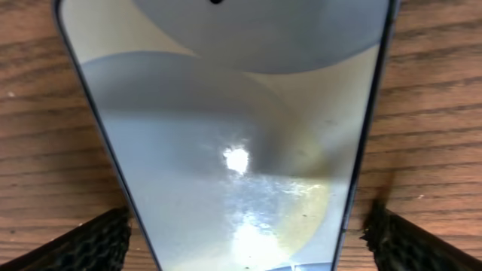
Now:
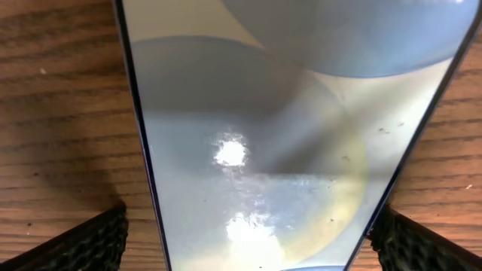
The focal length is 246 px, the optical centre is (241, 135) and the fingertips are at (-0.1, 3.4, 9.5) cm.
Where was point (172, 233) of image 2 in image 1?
[155, 237]
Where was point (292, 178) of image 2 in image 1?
[254, 176]
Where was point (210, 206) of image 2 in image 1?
[185, 208]
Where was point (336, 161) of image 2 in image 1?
[292, 156]
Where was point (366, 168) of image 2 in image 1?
[325, 162]
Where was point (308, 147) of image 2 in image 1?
[263, 144]
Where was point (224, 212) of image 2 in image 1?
[200, 213]
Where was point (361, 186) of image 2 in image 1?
[324, 179]
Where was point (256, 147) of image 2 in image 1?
[217, 147]
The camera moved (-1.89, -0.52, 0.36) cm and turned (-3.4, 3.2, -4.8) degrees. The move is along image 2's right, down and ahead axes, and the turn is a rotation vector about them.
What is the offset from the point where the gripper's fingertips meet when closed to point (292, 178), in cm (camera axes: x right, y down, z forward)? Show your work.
In image 1: (254, 176)
Lens distortion: small
Without the rotation = (254, 176) rotated by (3.4, -3.2, 4.8) degrees = (237, 161)
Disparity in x = 237 - 292 = -55 px
Pixels from centre = 237 - 241 = -4 px
Depth = (focal length * move right - pixels from centre * move ahead) / disparity = (246 * (-1.89) - (-4) * 0.36) / (-55) = (-464.94 - (-1.44)) / (-55) = -463.5 / (-55) = 8.4 cm
Right of the camera = (x - centre x) * depth / focal length = (292 - 241) * 8.4 / 246 = 1.7 cm
Down from the camera = (y - centre y) * depth / focal length = (178 - 135) * 8.4 / 246 = 1.5 cm
From the fingertips = (right, down, depth) - fingertips = (1.7, 1.5, 8.4) - (-0.1, 3.4, 9.5) = (1.8, -1.9, -1.1) cm
Between the fingers? no
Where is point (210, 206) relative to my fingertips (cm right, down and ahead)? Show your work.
In image 1: (185, 208)
Lens distortion: small
Without the rotation = (185, 208) rotated by (3.4, -3.2, 4.8) degrees = (166, 188)
Disparity in x = 166 - 210 = -44 px
Pixels from centre = 166 - 241 = -75 px
Depth = (focal length * move right - pixels from centre * move ahead) / disparity = (246 * (-1.89) - (-75) * 0.36) / (-44) = (-464.94 - (-27)) / (-44) = -437.94 / (-44) = 10.0 cm
Right of the camera = (x - centre x) * depth / focal length = (210 - 241) * 10.0 / 246 = -1.3 cm
Down from the camera = (y - centre y) * depth / focal length = (206 - 135) * 10.0 / 246 = 2.9 cm
From the fingertips = (right, down, depth) - fingertips = (-1.3, 2.9, 10.0) - (-0.1, 3.4, 9.5) = (-1.2, -0.5, 0.5) cm
Between the fingers? maybe
